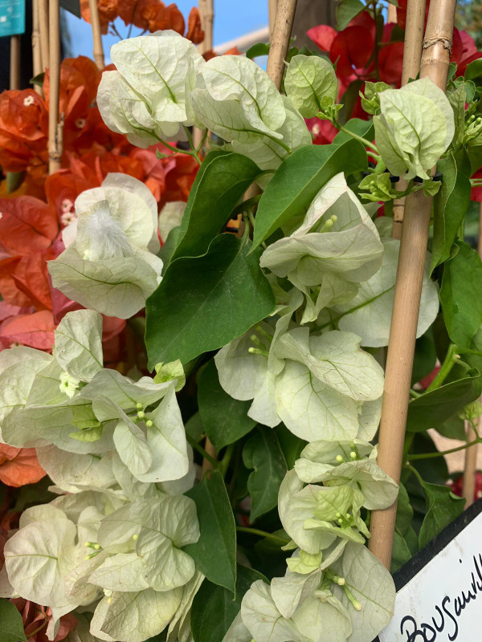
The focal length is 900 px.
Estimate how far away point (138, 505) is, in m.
0.364
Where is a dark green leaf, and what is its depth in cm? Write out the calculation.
Position in the image: (206, 301)
Opposite edges: (147, 351), (259, 254)
Size in the image = sqrt((259 - 147)^2 + (351 - 254)^2) = 148 px
Physical size: about 5.8 cm
Distance = focal length * physical size / size in the image = 900 * 5.8 / 148 = 35.3 cm
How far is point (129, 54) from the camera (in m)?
0.365
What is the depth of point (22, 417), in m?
0.356
